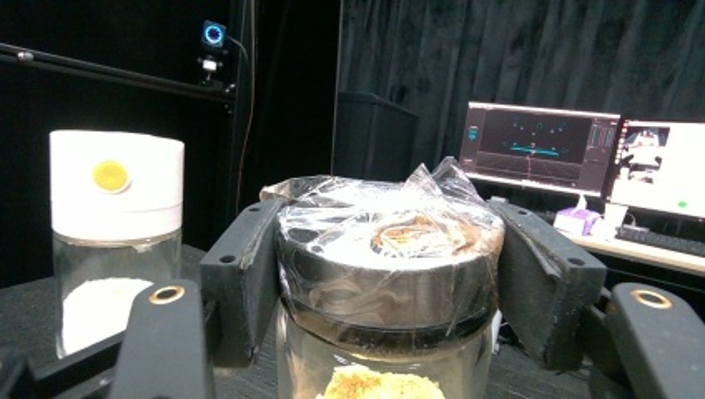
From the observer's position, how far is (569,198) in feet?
5.24

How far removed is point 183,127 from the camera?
127.2cm

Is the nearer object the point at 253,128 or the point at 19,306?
the point at 19,306

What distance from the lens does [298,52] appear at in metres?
1.38

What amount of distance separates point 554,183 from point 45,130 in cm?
178.3

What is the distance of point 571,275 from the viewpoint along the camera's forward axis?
65 millimetres

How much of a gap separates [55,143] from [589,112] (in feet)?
5.82

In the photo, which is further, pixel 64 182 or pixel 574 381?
pixel 574 381

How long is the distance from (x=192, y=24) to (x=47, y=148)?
1.996 ft

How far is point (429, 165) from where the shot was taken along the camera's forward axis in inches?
80.73

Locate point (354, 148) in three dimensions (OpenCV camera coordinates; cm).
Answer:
(1.4, -21.3, 152.9)

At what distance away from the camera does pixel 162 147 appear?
0.18 meters

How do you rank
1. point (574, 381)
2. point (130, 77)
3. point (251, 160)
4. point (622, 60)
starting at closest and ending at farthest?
point (574, 381), point (130, 77), point (251, 160), point (622, 60)

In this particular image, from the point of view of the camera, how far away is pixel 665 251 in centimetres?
117.2

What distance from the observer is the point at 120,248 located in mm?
175

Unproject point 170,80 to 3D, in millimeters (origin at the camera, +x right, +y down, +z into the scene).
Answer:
(-589, -386, 1169)

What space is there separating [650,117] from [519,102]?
537 millimetres
